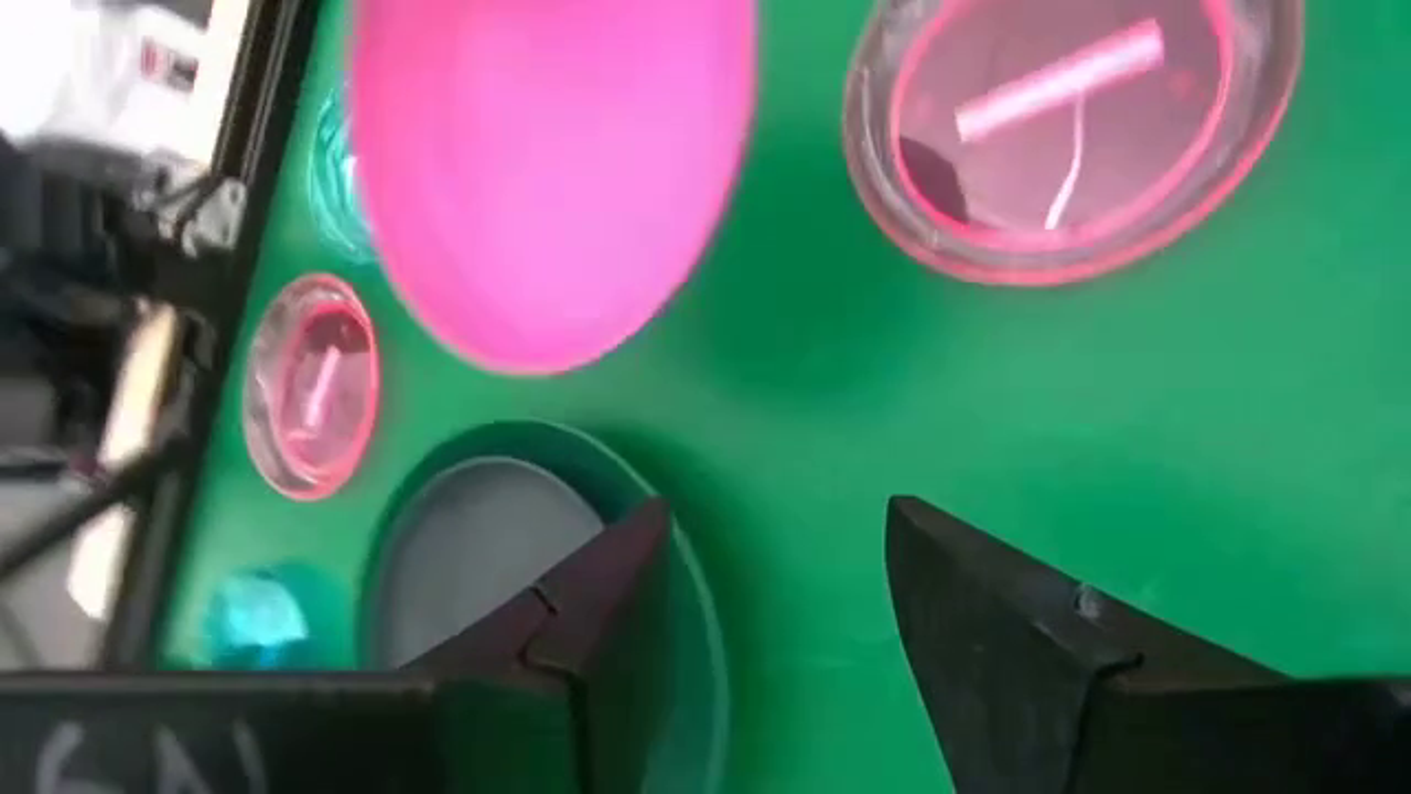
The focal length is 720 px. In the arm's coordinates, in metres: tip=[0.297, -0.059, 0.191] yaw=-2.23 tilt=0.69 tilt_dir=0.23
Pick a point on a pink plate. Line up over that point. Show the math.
Pink plate: at (552, 111)
Going straight down, the gripper lands at: (1013, 475)
Error right in the picture ≈ -0.129 m
Error up in the picture ≈ 0.128 m
Picture right, in the arm's axes = (cos(yaw), sin(yaw)) = (cos(-2.23), sin(-2.23)) = (-0.612, -0.790)
Picture up, in the arm's axes = (-sin(yaw), cos(yaw)) = (0.790, -0.612)
Move = error right * picture right + error up * picture up = -0.129 * (-0.612, -0.790) + 0.128 * (0.790, -0.612) = (0.180, 0.024) m
Target = tip + move = (0.297, -0.059) + (0.180, 0.024) = (0.477, -0.035) m
Length of the move = sqrt(0.180^2 + 0.024^2) = 0.182 m
Lined up before the move (within 0.02 m)? 0.182 >= 0.02, so no
